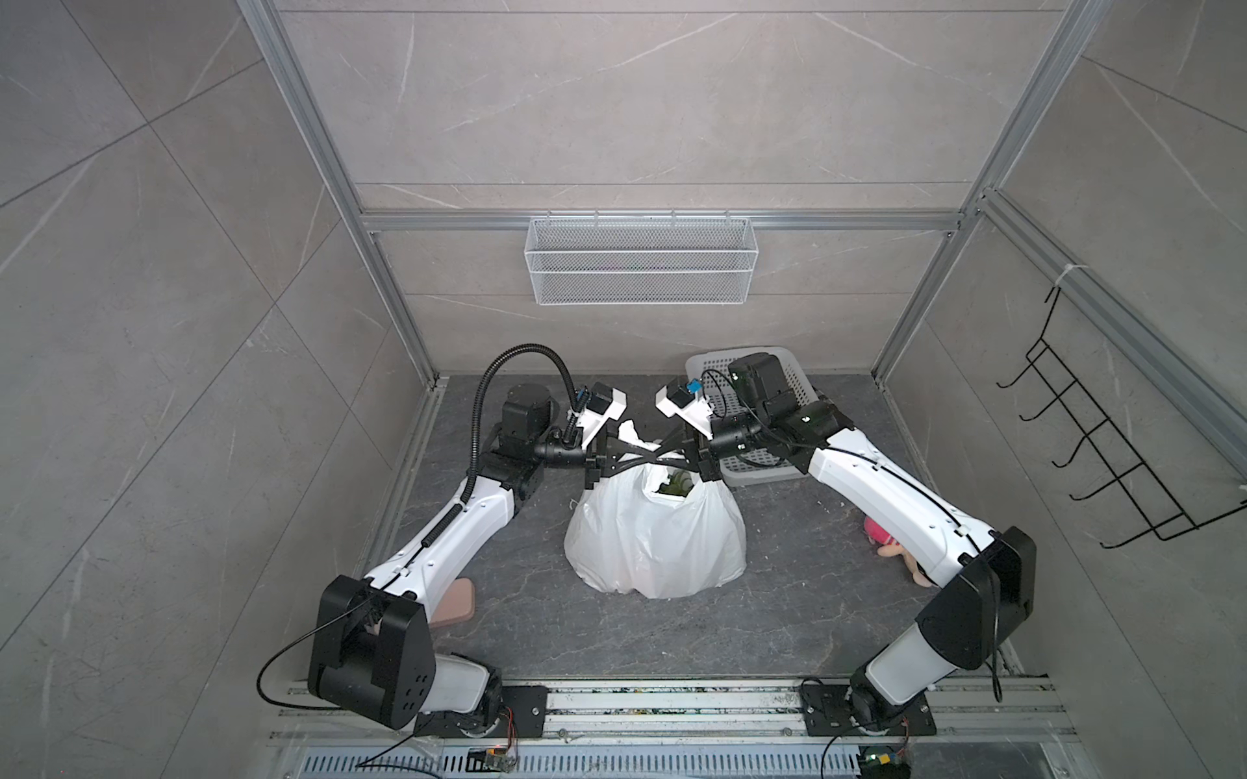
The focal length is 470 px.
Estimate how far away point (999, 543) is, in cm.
44.7
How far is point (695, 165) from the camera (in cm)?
86.8
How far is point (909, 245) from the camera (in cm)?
99.8
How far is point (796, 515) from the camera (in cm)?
98.3
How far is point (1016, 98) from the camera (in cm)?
79.2
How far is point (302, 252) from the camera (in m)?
0.81
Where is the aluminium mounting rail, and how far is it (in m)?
(678, 729), 0.743 m
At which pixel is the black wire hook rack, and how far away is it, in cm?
(1167, 517), 59.3 cm
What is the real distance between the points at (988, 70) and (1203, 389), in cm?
57.7
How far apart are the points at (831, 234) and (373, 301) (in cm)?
99.1
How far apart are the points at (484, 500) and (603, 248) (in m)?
0.64
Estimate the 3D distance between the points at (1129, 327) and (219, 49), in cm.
127.6
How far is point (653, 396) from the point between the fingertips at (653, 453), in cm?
9.9
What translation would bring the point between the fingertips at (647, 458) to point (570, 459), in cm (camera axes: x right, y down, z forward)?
-10.9, -0.3, -4.4
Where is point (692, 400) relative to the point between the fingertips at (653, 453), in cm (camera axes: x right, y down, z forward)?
4.7, -7.6, -7.6
